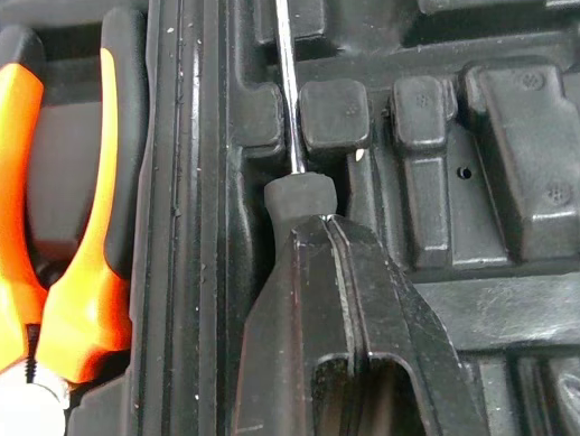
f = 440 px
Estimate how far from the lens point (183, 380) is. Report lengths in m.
0.087 m
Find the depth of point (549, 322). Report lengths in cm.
9.1 cm
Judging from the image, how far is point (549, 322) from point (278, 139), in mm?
70 mm
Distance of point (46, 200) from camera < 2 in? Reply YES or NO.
NO
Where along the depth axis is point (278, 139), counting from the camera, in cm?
10.4 cm
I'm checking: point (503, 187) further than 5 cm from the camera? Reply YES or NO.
YES
